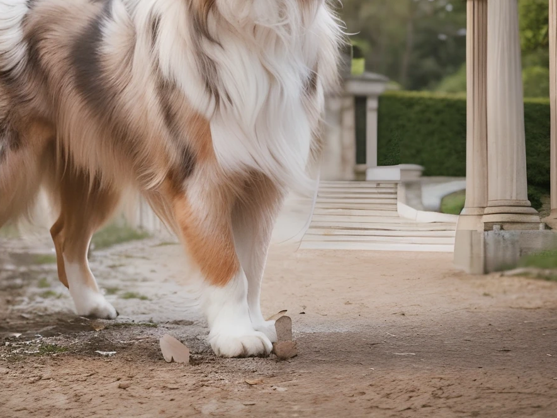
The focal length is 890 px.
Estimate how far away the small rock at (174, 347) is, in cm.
301.2
